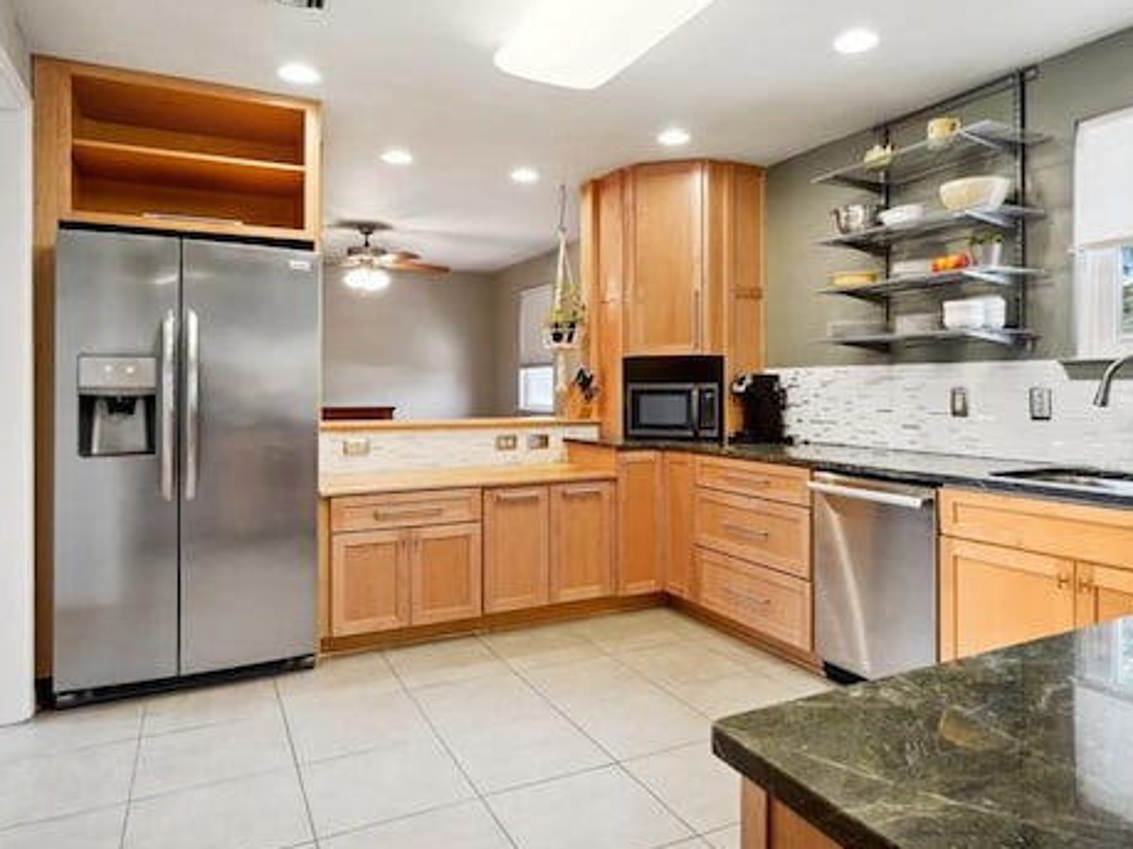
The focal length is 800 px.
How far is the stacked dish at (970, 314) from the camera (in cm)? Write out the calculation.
Edges: (941, 313), (1006, 313)
Physical size ~ 25.5 cm
Apparent size = 1006 - 941 = 65 px
Distance = focal length * physical size / apparent size = 800 * 25.5 / 65 = 313.8 cm
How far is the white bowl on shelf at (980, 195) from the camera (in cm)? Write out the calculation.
Edges: (937, 195), (1014, 188)
Physical size ~ 30.1 cm
Apparent size = sqrt((1014 - 937)**2 + (195 - 188)**2) = 77 px
Distance = focal length * physical size / apparent size = 800 * 30.1 / 77 = 312.7 cm
